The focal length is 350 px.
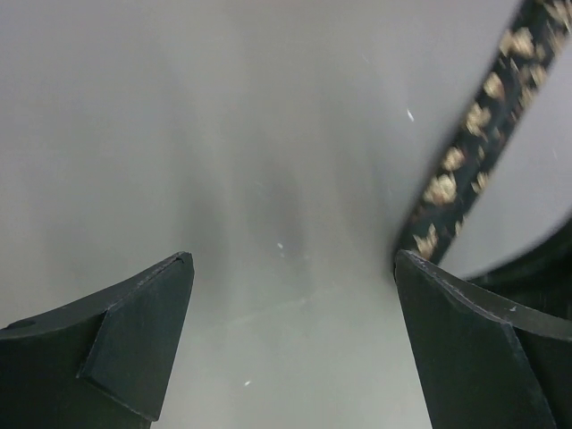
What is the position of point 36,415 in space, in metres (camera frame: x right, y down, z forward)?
(-0.048, 0.037, 0.065)

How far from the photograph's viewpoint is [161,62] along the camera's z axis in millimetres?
222

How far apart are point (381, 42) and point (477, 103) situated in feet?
0.362

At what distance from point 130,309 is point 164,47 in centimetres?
19.0

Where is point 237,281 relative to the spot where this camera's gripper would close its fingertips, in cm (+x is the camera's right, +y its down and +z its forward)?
(-3.6, 2.5, 8.3)

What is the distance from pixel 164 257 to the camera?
216 mm

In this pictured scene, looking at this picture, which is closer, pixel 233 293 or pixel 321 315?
pixel 233 293

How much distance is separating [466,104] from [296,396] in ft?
0.937

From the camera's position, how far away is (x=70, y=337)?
70 mm

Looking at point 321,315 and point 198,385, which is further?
point 321,315

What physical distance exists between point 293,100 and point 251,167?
6.0cm

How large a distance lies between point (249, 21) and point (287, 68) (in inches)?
1.62

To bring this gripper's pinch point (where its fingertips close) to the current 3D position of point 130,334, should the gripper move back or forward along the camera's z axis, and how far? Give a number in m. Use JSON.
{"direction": "back", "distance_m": 0.055}

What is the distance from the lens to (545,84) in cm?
35.8

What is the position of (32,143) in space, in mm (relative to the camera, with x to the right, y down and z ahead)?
(-145, -40, 194)

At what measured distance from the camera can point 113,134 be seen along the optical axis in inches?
8.25

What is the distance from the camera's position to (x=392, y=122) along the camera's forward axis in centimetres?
28.5

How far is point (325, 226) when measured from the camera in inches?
10.17

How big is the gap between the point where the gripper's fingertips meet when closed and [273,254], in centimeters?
9.5

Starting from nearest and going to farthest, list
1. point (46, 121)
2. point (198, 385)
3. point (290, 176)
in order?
point (46, 121)
point (198, 385)
point (290, 176)

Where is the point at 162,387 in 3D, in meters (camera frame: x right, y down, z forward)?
(-0.043, 0.058, 0.117)

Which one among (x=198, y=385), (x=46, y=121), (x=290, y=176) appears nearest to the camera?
(x=46, y=121)

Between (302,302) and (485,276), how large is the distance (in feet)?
0.394

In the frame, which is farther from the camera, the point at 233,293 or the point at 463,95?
the point at 463,95

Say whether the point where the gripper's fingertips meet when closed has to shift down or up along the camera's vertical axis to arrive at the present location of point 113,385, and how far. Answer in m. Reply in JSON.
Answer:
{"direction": "down", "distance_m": 0.023}

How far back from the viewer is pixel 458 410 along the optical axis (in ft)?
0.302

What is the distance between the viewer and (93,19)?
8.22 inches
